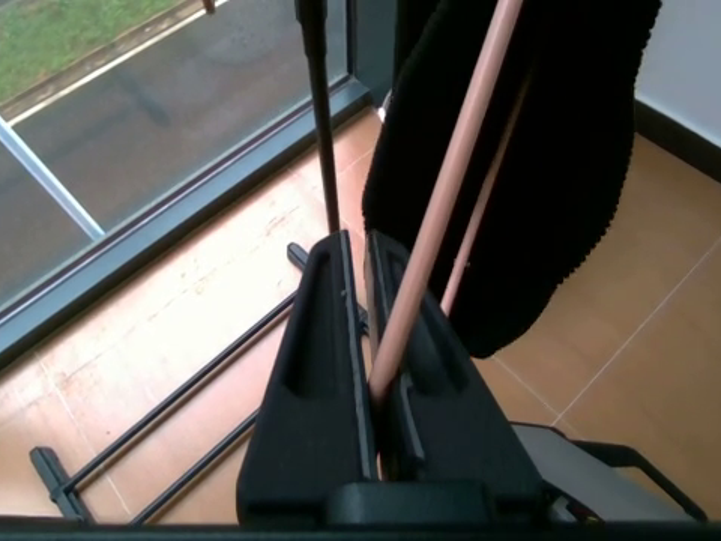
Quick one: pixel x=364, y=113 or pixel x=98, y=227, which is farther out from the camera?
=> pixel x=364, y=113
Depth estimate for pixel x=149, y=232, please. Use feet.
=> 4.2 ft
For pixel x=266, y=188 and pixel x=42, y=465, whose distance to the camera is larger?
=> pixel x=266, y=188
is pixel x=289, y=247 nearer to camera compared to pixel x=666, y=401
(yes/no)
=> no
